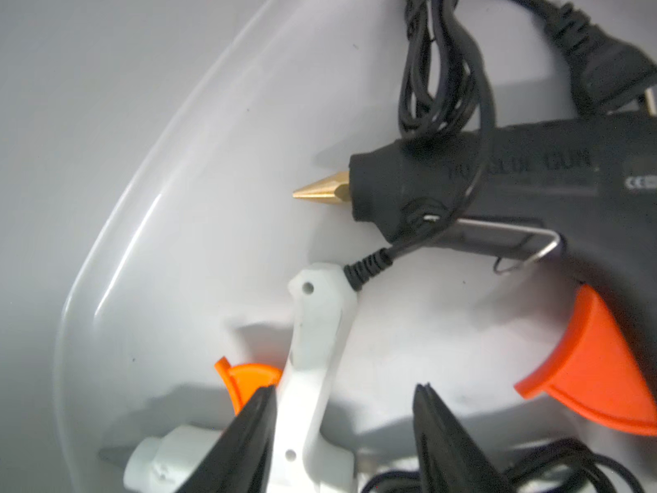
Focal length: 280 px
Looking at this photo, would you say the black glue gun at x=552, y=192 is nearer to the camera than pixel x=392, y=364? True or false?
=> True.
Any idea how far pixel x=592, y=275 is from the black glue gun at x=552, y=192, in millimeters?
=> Roughly 30 millimeters.
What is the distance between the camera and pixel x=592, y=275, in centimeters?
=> Roughly 8.5 centimeters.
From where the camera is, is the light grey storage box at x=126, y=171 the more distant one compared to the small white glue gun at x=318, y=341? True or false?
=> True.
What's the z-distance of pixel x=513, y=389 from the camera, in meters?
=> Roughly 0.116 meters.
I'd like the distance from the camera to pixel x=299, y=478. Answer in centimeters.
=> Roughly 11.2 centimeters.
